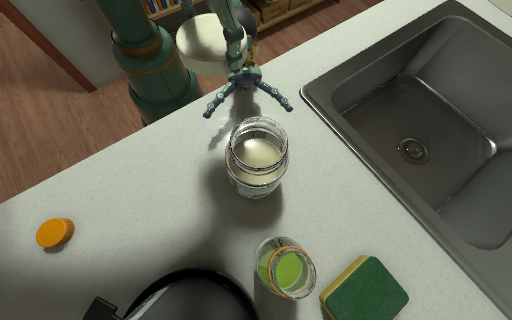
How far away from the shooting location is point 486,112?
572 mm

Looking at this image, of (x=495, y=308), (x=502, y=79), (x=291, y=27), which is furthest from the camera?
(x=291, y=27)

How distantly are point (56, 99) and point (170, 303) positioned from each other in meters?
1.87

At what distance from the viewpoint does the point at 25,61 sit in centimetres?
151.9

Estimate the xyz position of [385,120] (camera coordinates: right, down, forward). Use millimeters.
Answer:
(377, -115, 599)

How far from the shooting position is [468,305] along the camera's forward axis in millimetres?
292

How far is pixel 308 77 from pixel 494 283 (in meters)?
0.44

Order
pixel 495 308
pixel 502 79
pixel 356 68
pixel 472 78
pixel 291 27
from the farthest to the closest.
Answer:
pixel 291 27 > pixel 472 78 > pixel 502 79 > pixel 356 68 > pixel 495 308

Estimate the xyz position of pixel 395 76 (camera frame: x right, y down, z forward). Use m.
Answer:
(0.445, -0.267, 0.657)

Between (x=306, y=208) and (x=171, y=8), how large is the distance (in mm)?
1288

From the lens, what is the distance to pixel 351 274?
0.27 metres

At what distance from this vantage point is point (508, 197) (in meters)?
0.40

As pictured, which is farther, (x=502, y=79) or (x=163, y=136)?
(x=502, y=79)

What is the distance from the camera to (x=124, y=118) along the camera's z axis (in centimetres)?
139.0

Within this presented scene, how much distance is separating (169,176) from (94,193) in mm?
115

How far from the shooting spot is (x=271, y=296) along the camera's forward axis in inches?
11.22

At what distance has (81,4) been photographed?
3.523ft

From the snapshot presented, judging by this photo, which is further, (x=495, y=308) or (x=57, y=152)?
(x=57, y=152)

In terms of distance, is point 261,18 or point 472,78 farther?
point 261,18

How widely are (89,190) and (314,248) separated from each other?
1.182 ft

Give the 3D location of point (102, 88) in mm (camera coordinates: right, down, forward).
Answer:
(-1093, -509, 1467)

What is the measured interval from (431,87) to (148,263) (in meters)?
0.87

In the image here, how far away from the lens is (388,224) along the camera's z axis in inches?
12.87
